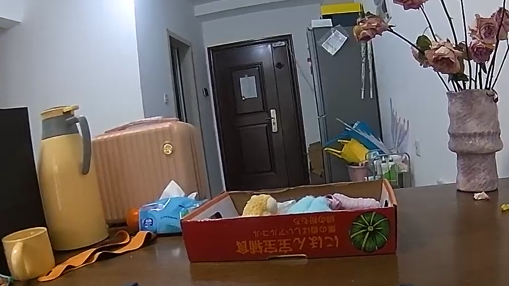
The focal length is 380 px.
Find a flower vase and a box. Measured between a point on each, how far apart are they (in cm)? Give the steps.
Flower vase: at (476, 142), depth ≈ 76.6 cm
Box: at (214, 232), depth ≈ 56.9 cm
Difference in the image plane ≈ 57.5 cm
Depth difference = 76.6 - 56.9 = 19.7 cm
Straight-line distance = √(difference in the image plane² + depth difference²) = √(57.5² + 19.7²) = 60.8 cm
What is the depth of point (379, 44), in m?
2.782
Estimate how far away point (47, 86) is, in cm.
302.5
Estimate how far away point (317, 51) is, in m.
3.222
